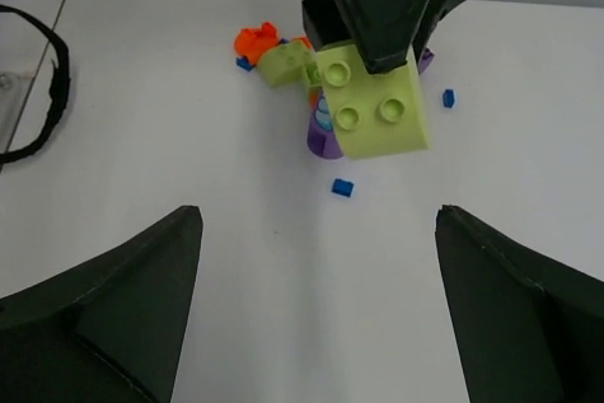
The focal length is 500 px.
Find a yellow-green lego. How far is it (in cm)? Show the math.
Position in the image: (375, 109)
Endpoints: (330, 106), (420, 88)
Size in pixels = sqrt((420 - 330)^2 + (106 - 88)^2) = 92 px
True size: about 3.1 cm
Distance from the camera = focal length * true size / size in pixels = 500 * 3.1 / 92 = 16.8 cm
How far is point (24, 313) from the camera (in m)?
0.076
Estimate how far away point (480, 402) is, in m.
0.114
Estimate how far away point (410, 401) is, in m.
0.316
